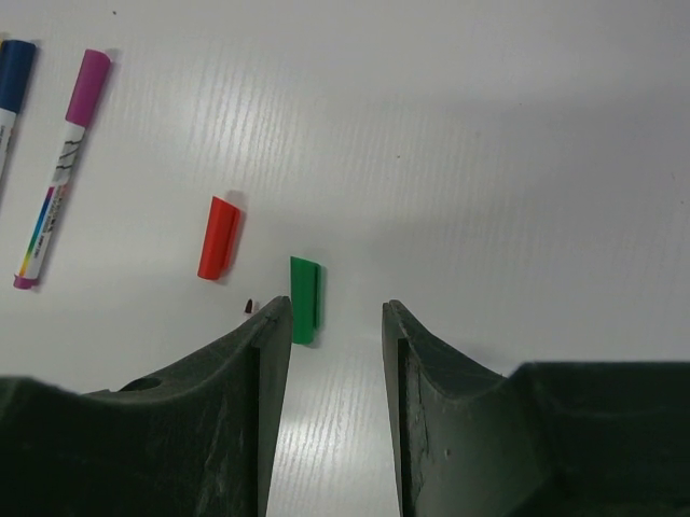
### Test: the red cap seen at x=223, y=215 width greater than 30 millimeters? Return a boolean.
False

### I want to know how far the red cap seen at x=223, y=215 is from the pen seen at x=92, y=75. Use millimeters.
114 millimeters.

